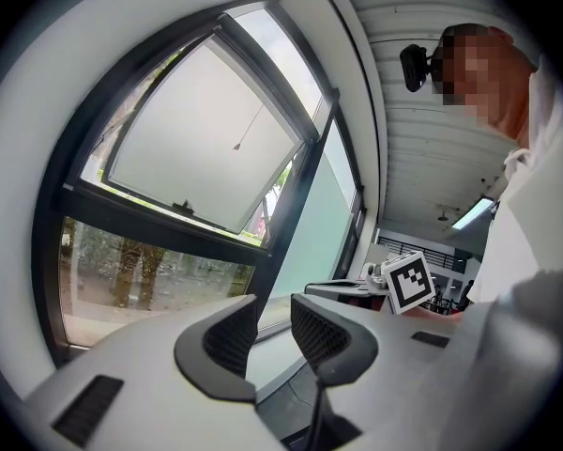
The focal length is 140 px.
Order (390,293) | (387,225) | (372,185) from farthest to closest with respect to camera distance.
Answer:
(387,225) → (372,185) → (390,293)

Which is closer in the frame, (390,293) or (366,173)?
(390,293)

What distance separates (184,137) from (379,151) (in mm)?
2085

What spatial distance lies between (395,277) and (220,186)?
0.803m

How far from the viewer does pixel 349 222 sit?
2177mm

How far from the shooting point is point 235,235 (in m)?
0.899

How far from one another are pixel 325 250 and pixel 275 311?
88.0cm

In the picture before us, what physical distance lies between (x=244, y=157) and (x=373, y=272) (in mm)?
787

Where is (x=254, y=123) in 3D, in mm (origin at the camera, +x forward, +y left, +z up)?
(668, 139, 557)

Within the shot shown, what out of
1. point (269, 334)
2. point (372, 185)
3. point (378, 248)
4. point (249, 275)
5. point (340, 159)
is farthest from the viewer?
point (378, 248)

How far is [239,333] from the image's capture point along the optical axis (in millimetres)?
73

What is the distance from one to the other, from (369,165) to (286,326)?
2246mm

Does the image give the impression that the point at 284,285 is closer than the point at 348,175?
Yes

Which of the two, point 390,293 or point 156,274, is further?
point 156,274

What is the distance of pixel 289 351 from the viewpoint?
0.905 m

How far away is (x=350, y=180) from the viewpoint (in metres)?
1.995

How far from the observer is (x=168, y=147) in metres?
0.473

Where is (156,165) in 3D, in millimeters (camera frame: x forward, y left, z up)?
(474, 556, 272)

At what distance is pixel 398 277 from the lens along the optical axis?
150 millimetres

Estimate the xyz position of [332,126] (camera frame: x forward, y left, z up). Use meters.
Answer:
(1.232, -0.526, 0.999)

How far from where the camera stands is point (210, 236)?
46.8 cm

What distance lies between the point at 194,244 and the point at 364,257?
122.06 inches

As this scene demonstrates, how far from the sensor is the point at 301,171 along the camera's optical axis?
81.8 cm
